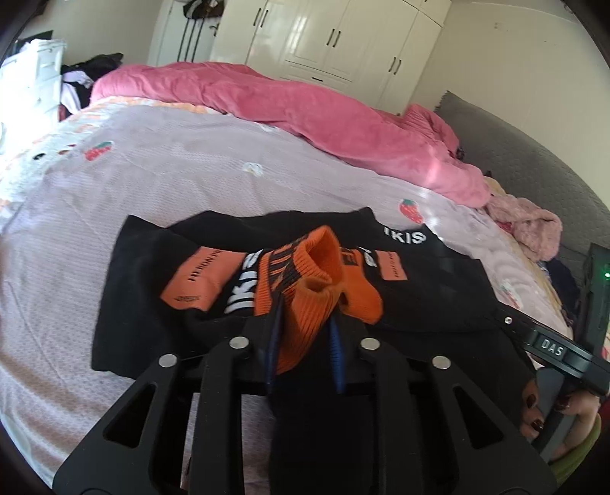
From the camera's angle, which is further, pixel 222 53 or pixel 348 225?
pixel 222 53

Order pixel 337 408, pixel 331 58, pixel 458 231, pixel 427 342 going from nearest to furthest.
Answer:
1. pixel 337 408
2. pixel 427 342
3. pixel 458 231
4. pixel 331 58

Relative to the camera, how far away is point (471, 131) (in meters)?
1.381

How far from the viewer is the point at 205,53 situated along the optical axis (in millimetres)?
2057

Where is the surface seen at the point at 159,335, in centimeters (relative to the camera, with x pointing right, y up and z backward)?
(-9.1, -5.8, -11.8)

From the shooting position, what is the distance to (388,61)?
2.011m

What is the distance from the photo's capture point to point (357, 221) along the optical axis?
318 millimetres

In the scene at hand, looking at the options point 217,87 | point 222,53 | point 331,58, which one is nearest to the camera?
point 217,87

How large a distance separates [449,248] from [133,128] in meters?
0.660

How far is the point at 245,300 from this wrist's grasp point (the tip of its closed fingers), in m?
0.047

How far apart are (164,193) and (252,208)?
0.114 m

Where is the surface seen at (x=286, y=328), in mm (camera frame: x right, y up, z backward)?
(-8, -39, -103)

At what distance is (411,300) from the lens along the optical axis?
0.246m

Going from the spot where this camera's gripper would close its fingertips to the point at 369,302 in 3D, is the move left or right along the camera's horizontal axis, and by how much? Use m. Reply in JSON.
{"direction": "right", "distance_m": 0.063}

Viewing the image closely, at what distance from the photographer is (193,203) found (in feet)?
0.833

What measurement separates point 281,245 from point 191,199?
0.410 ft

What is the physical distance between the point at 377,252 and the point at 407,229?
0.133m

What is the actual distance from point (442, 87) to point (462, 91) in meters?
0.394

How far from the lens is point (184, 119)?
39.6cm

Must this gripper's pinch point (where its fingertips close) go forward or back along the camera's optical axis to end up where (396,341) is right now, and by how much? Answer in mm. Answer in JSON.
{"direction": "forward", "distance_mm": 71}

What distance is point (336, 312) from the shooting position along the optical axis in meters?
0.101

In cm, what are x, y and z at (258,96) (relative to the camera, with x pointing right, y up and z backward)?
(-12.3, 38.8, -53.0)

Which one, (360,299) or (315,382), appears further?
(360,299)

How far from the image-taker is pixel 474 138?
1.359 meters

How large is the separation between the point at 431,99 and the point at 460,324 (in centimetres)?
316.9

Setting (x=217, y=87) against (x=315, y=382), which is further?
(x=217, y=87)

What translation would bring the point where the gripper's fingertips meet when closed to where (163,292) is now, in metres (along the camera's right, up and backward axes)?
(-0.098, 0.000, -0.008)
